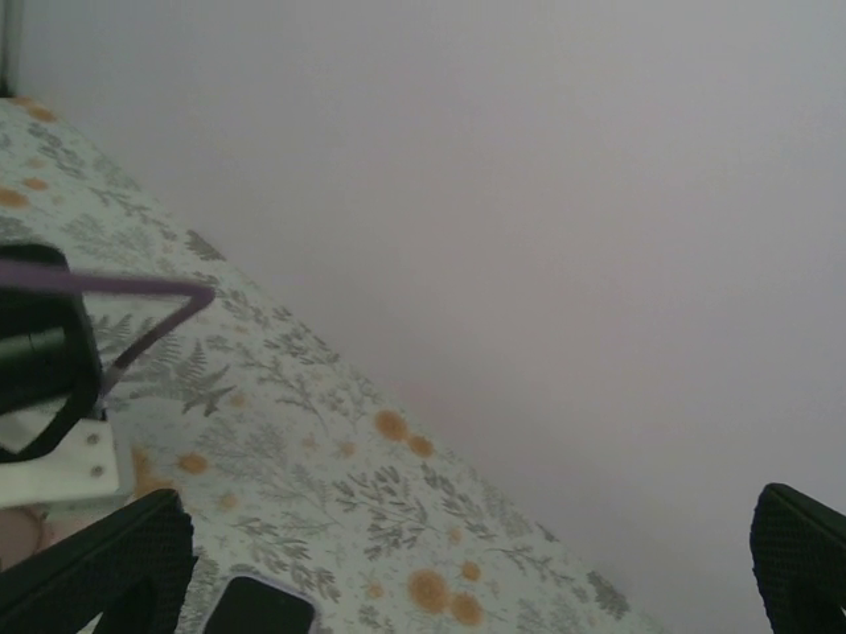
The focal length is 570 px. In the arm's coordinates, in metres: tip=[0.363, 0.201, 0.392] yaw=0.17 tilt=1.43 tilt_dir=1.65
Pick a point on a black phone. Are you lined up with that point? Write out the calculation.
Black phone: at (262, 608)
Where the gripper would land, going straight down: below the image
Offset right in the image ~ 0.027 m
Offset up in the image ~ 0.159 m
Image right, in the arm's axes = (cos(yaw), sin(yaw)) = (cos(0.17), sin(0.17)) = (0.986, 0.169)
Image up, in the arm's axes = (-sin(yaw), cos(yaw)) = (-0.169, 0.986)
Move = offset right * image right + offset up * image up = 0.027 * (0.986, 0.169) + 0.159 * (-0.169, 0.986) = (0.000, 0.161) m
Target = tip + move = (0.363, 0.201) + (0.000, 0.161) = (0.363, 0.362) m
Distance to move = sqrt(0.000**2 + 0.161**2) = 0.161 m
Lined up (within 0.02 m)? 0.161 >= 0.02, so no
